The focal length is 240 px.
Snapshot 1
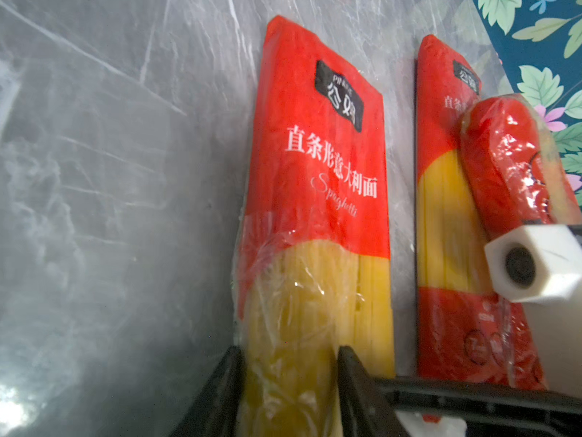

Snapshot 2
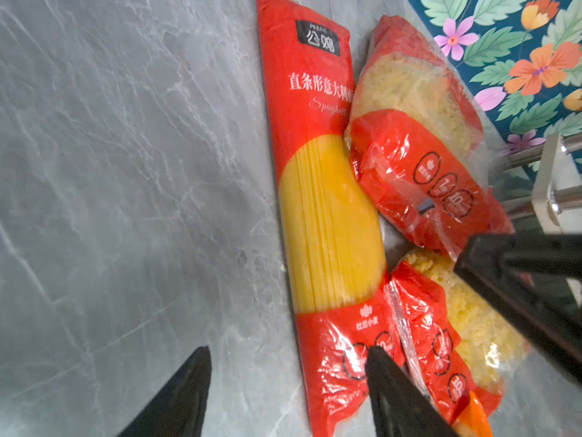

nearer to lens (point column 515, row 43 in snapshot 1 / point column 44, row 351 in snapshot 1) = point column 44, row 351 in snapshot 1
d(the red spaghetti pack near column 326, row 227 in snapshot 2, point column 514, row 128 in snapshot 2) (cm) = 51.9
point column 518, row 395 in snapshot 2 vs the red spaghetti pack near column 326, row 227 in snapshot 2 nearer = red spaghetti pack near column 326, row 227 in snapshot 2
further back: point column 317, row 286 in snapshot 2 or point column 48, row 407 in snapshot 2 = point column 317, row 286 in snapshot 2
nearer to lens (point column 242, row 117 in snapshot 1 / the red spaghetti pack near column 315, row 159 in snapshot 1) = red spaghetti pack near column 315, row 159 in snapshot 1
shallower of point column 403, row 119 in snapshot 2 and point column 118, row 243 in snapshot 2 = point column 118, row 243 in snapshot 2
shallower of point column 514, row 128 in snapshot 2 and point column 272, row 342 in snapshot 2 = point column 272, row 342 in snapshot 2
